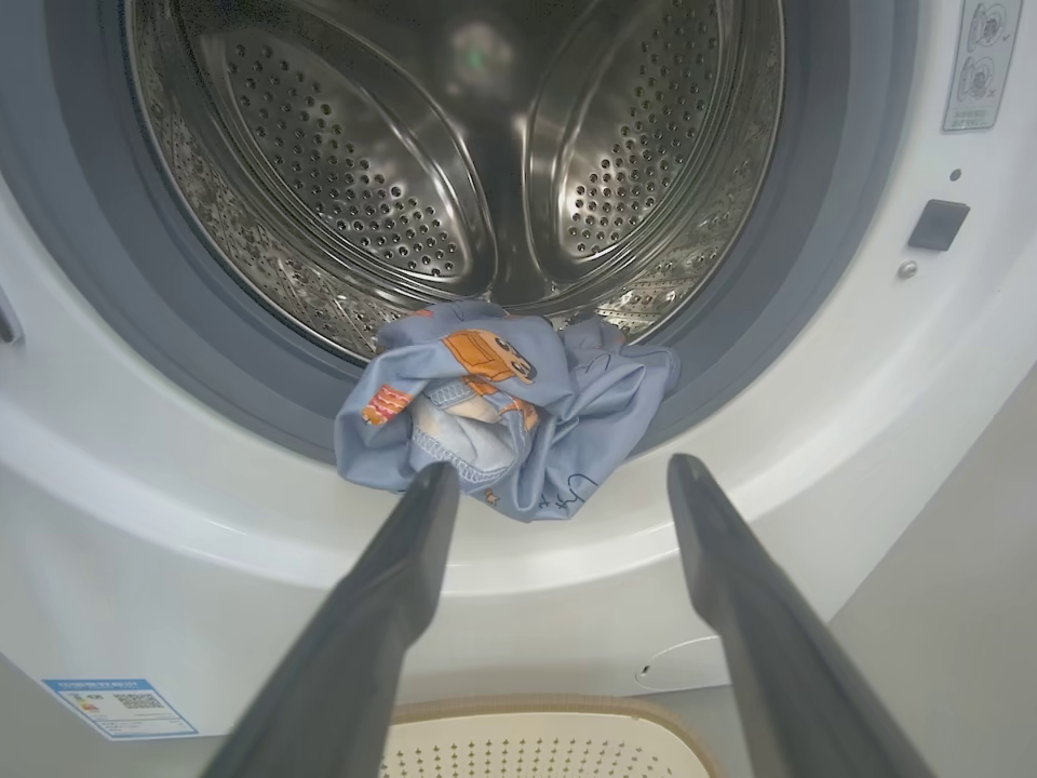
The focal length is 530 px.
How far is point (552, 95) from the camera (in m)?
0.461
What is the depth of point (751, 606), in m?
0.067
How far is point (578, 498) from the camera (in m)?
0.254
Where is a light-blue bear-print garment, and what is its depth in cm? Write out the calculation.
Position in the image: (519, 401)
Endpoints: (364, 376), (640, 438)
Size in the image = √((640 − 364)² + (438 − 376)²) = 283 px
True size ≈ 12.9 cm
Depth = focal length × true size / size in the image = 530 × 12.9 / 283 = 24.2 cm
